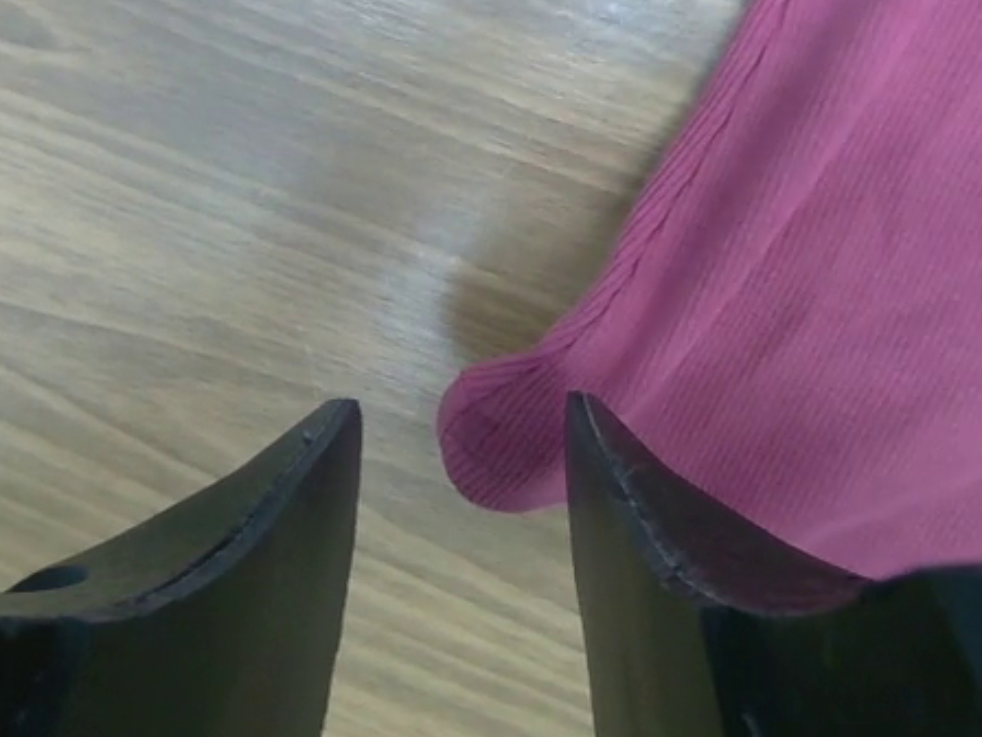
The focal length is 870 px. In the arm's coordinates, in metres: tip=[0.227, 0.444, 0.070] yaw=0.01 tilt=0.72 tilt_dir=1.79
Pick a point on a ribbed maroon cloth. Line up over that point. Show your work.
Ribbed maroon cloth: at (888, 305)
Spot straight below the gripper: (493, 374)
Offset right in the image ≈ 0.078 m
Offset up in the image ≈ 0.014 m
Image right, in the arm's axes = (cos(yaw), sin(yaw)) = (cos(0.01), sin(0.01)) = (1.000, 0.010)
Image up, in the arm's axes = (-sin(yaw), cos(yaw)) = (-0.010, 1.000)
Move = offset right × image right + offset up × image up = 0.078 × (1.000, 0.010) + 0.014 × (-0.010, 1.000) = (0.078, 0.015) m
Target = tip + move = (0.227, 0.444) + (0.078, 0.015) = (0.305, 0.459) m
Length of the move = √(0.078² + 0.015²) = 0.079 m
Lined up before the move (within 0.02 m)? 0.079 ≥ 0.02, so no
